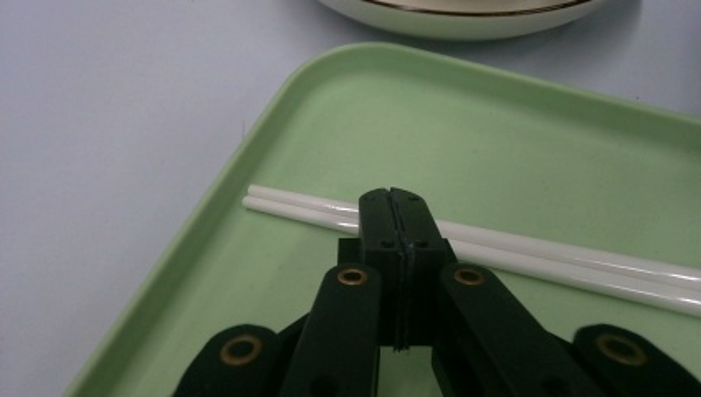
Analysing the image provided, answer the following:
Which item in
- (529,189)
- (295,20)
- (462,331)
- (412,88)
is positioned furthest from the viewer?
(295,20)

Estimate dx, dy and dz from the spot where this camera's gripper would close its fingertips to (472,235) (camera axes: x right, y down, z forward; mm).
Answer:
(28, 4, -4)

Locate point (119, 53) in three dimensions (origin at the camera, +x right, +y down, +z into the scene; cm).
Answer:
(-10.6, -6.6, 16.3)

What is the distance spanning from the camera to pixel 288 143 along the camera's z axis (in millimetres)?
131

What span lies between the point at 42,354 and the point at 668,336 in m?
0.176

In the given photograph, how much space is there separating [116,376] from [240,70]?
11.8 centimetres

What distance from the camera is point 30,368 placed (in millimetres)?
103

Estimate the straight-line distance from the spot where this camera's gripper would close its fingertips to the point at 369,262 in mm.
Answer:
43

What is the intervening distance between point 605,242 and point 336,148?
0.091m

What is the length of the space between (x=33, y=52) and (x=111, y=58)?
0.040 m

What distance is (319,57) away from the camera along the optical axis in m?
0.137

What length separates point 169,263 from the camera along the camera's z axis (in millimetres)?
104

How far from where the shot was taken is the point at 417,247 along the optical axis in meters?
0.071

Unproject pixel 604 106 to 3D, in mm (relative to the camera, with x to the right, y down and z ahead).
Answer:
(86, -31, 121)

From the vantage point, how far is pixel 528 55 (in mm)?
147

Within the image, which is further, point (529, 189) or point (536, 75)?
point (536, 75)

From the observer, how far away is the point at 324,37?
0.158 metres

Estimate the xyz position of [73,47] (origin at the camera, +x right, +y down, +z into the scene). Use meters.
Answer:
(-0.130, -0.071, 0.167)

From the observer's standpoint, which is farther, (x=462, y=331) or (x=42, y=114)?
(x=42, y=114)

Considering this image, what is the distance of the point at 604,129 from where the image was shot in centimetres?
12.5

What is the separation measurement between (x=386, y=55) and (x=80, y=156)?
125mm

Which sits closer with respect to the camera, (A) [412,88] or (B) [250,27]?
(A) [412,88]

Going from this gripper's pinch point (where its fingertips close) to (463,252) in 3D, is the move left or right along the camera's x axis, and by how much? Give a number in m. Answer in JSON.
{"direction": "right", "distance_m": 0.024}

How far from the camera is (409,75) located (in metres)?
0.141

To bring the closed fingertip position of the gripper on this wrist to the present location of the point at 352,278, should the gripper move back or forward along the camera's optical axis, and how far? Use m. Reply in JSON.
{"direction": "back", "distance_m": 0.049}

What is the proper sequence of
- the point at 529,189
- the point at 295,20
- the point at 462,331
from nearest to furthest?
1. the point at 462,331
2. the point at 529,189
3. the point at 295,20
